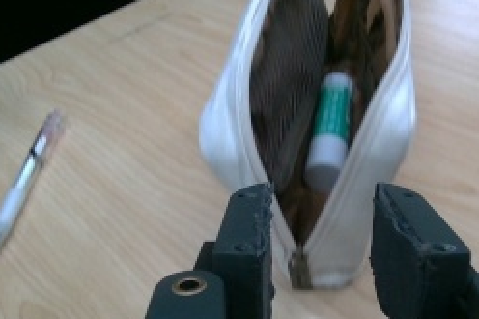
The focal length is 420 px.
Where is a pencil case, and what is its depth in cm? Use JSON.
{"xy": [300, 43], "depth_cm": 25.7}
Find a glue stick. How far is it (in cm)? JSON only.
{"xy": [331, 130], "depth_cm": 26.3}
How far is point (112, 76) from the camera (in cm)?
39.9
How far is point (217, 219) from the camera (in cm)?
25.9
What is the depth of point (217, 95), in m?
0.17
